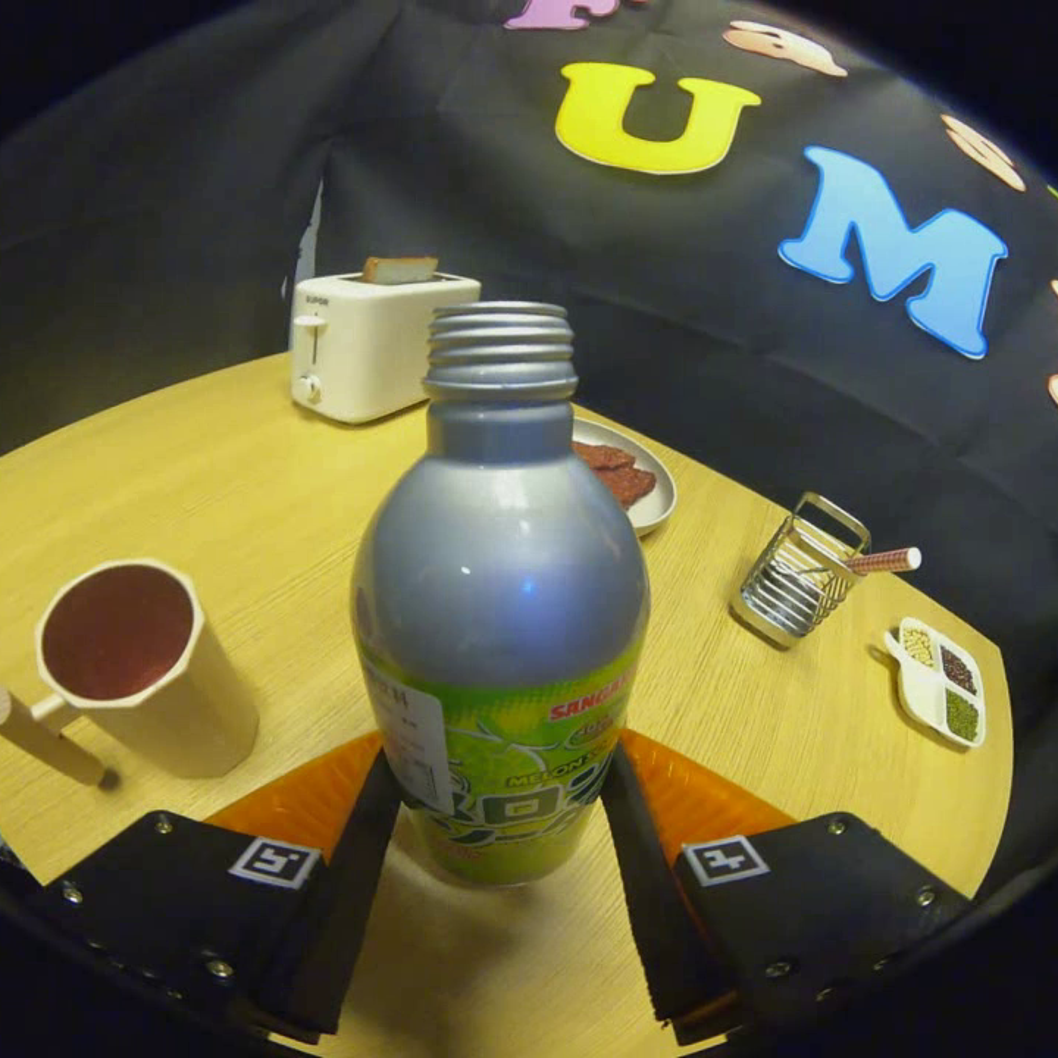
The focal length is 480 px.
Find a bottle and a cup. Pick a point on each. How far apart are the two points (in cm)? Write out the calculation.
Bottle: pixel (498, 575), depth ≈ 7.8 cm
Cup: pixel (132, 659), depth ≈ 20.5 cm
Offset in the image plane ≈ 21.9 cm
Depth offset = 20.5 - 7.8 = 12.7 cm
Straight-line distance = √(offset in the image plane² + depth offset²) = √(21.9² + 12.7²) = 25.3 cm
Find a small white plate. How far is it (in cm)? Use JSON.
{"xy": [648, 512], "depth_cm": 42.0}
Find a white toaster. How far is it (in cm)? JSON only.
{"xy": [360, 321], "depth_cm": 40.7}
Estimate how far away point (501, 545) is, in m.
0.079
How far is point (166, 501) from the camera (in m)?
0.382
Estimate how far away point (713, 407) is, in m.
0.608
